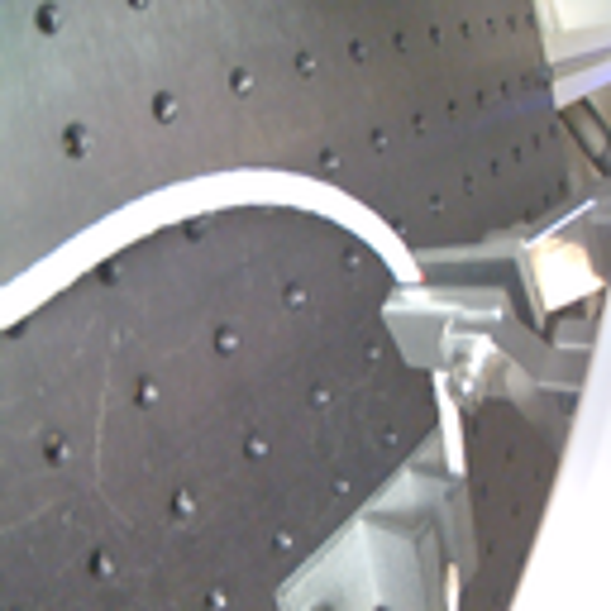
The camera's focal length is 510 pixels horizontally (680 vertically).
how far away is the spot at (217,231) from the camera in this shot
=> 0.132 m
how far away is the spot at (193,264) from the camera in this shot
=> 0.128 m
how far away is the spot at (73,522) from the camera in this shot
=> 0.108 m
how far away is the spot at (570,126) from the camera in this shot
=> 0.676 m
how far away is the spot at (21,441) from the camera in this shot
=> 0.101 m
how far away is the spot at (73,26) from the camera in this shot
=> 0.108 m
